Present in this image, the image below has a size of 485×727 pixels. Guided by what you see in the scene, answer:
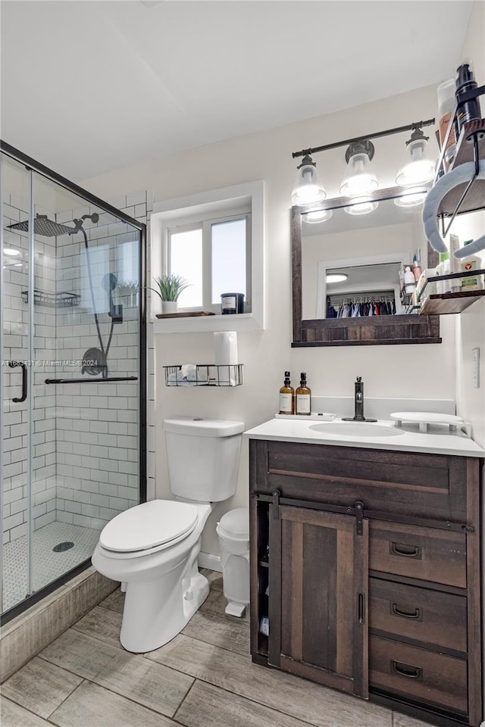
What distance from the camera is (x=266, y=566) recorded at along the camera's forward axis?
144 centimetres

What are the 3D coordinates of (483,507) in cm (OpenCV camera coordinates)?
(76, 45, 113)

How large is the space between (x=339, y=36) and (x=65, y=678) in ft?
9.02

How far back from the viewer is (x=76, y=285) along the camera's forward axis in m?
2.02

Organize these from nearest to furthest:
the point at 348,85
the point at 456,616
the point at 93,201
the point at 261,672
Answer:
1. the point at 456,616
2. the point at 261,672
3. the point at 348,85
4. the point at 93,201

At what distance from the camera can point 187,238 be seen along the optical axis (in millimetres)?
2287

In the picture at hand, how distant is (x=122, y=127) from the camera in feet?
6.53

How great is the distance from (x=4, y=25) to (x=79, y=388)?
5.20 feet

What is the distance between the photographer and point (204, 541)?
2.12 meters

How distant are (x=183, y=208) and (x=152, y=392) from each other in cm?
115

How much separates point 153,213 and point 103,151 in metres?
0.46

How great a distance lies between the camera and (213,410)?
2.11 meters

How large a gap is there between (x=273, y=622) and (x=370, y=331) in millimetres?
1315

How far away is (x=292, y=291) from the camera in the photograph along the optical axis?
191 centimetres

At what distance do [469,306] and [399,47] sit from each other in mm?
1127

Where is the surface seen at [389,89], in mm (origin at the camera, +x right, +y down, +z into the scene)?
(700, -1302, 1705)

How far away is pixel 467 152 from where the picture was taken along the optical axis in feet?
3.01

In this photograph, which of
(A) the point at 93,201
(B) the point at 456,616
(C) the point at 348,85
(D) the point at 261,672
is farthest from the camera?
(A) the point at 93,201

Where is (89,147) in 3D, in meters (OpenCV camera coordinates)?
(-0.92, -1.31, 2.17)

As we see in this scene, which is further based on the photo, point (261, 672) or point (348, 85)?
point (348, 85)

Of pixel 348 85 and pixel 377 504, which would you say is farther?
pixel 348 85

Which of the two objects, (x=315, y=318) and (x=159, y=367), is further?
(x=159, y=367)

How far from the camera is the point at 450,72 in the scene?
1606 millimetres
